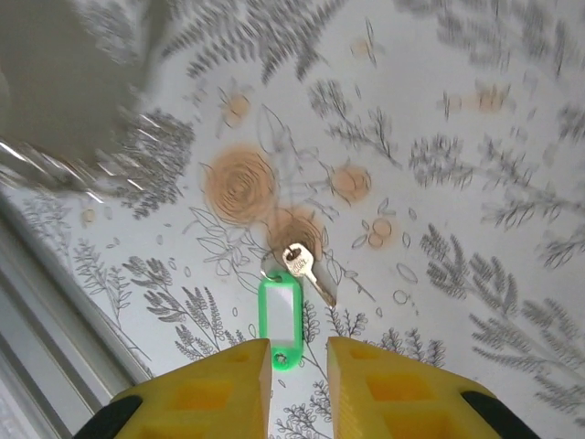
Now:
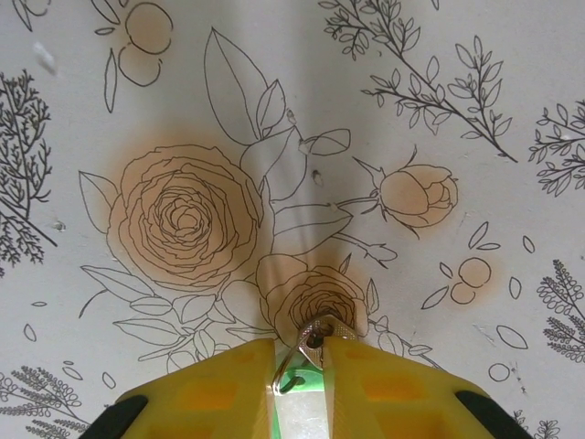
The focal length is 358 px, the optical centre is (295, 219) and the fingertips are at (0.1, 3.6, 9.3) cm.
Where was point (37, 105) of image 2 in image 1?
[190, 134]
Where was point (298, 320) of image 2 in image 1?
[284, 246]
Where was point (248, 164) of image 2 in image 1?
[270, 162]
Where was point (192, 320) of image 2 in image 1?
[233, 241]
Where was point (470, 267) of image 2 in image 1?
[379, 224]
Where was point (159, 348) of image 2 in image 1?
[214, 256]
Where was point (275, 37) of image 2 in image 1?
[288, 108]
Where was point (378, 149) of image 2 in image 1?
[331, 158]
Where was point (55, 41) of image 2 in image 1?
[203, 110]
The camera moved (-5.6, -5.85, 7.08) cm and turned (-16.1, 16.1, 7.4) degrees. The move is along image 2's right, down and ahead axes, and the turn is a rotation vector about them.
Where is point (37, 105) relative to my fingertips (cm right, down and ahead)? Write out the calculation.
In image 1: (190, 134)
Lens distortion: small
With the camera's turn undone = (190, 134) rotated by (16.1, -16.1, -7.4) degrees = (23, 20)
Disparity in y = 20 - 105 = -85 px
Pixels from centre = 20 - 219 = -199 px
Depth = (focal length × move down - pixels from centre × move ahead) / disparity = (358 × (-5.85) - (-199) × 7.08) / (-85) = (-2094.3 - (-1408.92)) / (-85) = -685.38 / (-85) = 8.1 cm
Right of the camera = (x - centre x) × depth / focal length = (37 - 295) × 8.1 / 358 = -5.8 cm
Down from the camera = (y - centre y) × depth / focal length = (105 - 219) × 8.1 / 358 = -2.6 cm
From the fingertips = (right, down, depth) - fingertips = (-5.8, -2.6, 8.1) - (0.1, 3.6, 9.3) = (-5.9, -6.2, -1.2) cm
Between the fingers? no
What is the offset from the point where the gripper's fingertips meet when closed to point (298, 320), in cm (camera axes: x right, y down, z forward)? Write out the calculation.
In image 1: (284, 246)
Lens distortion: small
With the camera's turn undone = (284, 246) rotated by (16.1, -16.1, -7.4) degrees = (175, 151)
Disparity in y = 151 - 320 = -169 px
Pixels from centre = 151 - 219 = -68 px
Depth = (focal length × move down - pixels from centre × move ahead) / disparity = (358 × (-5.85) - (-68) × 7.08) / (-169) = (-2094.3 - (-481.44)) / (-169) = -1612.86 / (-169) = 9.5 cm
Right of the camera = (x - centre x) × depth / focal length = (298 - 295) × 9.5 / 358 = 0.1 cm
Down from the camera = (y - centre y) × depth / focal length = (320 - 219) × 9.5 / 358 = 2.7 cm
From the fingertips = (right, down, depth) - fingertips = (0.1, 2.7, 9.5) - (0.1, 3.6, 9.3) = (0.0, -0.9, 0.2) cm
Between the fingers? maybe
